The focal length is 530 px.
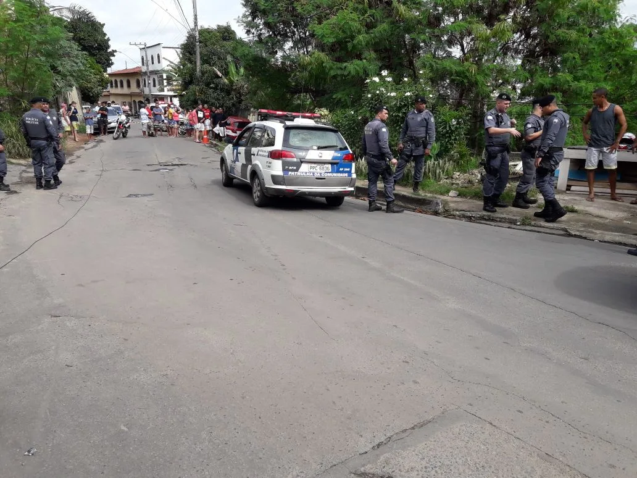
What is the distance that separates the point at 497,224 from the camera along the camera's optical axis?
351 inches

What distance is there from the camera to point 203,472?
260cm

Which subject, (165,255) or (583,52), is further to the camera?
(583,52)

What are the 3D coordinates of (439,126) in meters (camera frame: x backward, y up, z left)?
(-12.55, 2.65, -2.85)

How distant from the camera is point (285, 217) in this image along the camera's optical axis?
9062mm

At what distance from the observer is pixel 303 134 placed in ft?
31.6

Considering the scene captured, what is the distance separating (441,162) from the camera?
40.7 ft

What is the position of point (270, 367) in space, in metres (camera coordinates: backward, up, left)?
(-3.63, -0.88, 0.33)

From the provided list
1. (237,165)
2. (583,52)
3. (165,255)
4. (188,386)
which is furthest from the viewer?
(583,52)

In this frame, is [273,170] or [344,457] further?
[273,170]

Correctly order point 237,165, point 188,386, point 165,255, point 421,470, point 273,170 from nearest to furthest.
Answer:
1. point 421,470
2. point 188,386
3. point 165,255
4. point 273,170
5. point 237,165

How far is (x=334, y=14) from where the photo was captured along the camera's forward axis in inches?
750

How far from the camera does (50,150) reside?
1123cm

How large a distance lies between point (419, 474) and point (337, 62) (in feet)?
57.5

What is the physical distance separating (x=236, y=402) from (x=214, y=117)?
27.4 m

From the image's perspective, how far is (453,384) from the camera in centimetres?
346

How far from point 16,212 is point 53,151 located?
2981 millimetres

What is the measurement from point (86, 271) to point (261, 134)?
17.3ft

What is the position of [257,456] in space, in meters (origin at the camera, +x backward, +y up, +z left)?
(-2.72, -1.11, 0.31)

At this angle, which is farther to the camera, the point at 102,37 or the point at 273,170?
the point at 102,37

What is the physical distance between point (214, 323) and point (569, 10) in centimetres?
1474

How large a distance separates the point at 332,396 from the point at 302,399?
0.63 ft

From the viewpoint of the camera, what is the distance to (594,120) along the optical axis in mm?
9359
